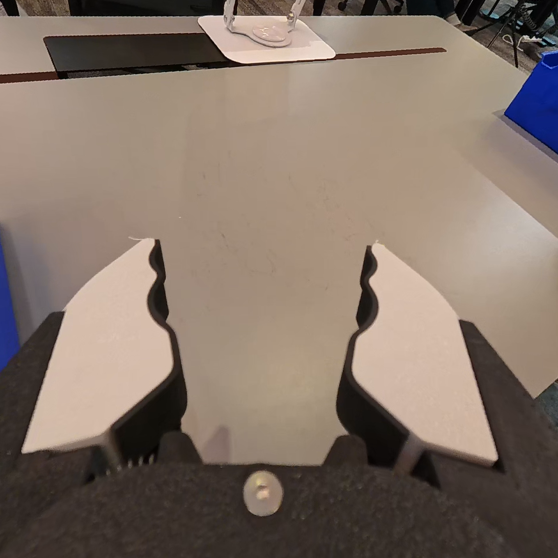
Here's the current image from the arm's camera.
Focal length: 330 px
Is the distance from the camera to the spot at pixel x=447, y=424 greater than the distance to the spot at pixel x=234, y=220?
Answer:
No.
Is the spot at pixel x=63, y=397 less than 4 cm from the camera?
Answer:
No.
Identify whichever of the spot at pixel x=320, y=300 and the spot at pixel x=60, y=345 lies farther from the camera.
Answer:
The spot at pixel x=320, y=300.
